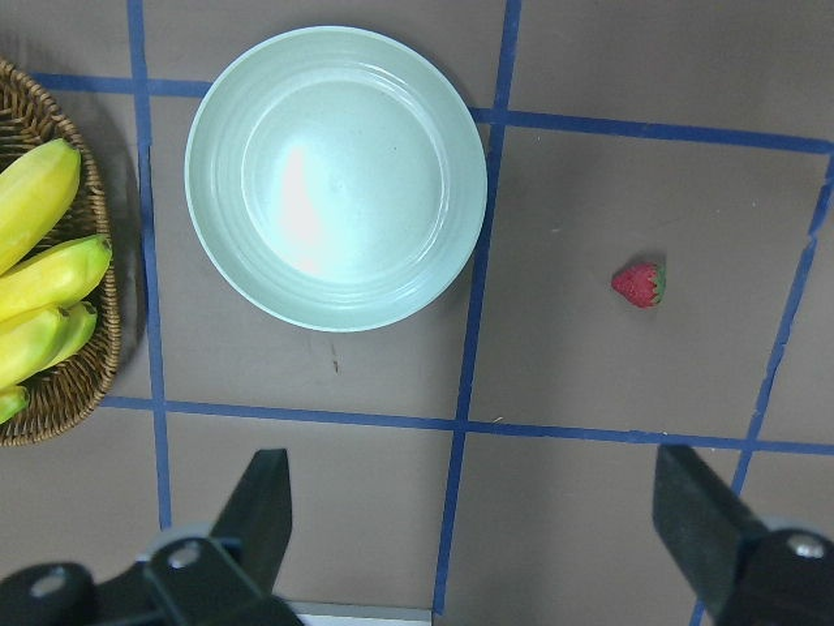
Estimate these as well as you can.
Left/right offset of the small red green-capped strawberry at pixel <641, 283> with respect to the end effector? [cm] 13.2 to the right
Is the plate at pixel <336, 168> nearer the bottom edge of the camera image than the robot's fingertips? no
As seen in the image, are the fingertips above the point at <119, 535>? yes
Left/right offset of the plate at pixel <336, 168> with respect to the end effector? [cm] 8.0 to the left
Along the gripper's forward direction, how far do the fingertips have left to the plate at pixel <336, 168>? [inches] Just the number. 11.0
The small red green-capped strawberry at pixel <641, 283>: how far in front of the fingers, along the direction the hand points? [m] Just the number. 0.276
